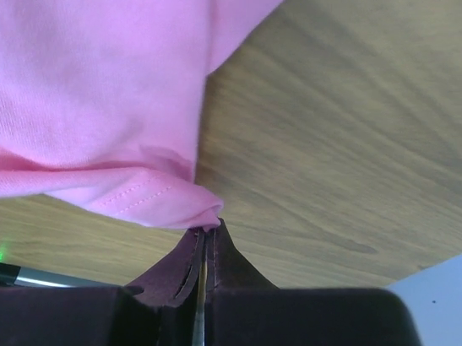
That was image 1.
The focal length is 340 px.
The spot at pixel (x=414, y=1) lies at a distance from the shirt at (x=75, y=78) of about 10.6 cm.
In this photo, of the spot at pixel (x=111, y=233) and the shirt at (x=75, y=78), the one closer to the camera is the shirt at (x=75, y=78).
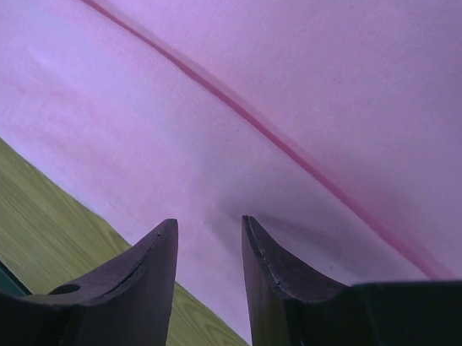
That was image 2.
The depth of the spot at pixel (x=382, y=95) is 11.6 cm.
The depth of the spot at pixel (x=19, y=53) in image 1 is 9.7 cm.
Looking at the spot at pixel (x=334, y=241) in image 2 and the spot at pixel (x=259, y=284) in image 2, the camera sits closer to the spot at pixel (x=259, y=284) in image 2.
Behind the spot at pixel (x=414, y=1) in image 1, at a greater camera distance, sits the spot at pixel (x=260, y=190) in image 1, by 6.1 cm.
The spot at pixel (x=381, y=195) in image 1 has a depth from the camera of 17.6 cm.
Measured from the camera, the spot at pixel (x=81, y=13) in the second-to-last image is 9.2 cm away.
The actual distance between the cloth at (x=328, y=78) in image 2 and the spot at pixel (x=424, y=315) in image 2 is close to 10.3 cm.
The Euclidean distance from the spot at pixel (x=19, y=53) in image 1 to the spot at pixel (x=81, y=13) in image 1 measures 2.4 cm.
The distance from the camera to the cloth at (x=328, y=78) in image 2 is 12.2 cm.
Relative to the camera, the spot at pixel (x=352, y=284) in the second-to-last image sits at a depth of 27.2 cm.
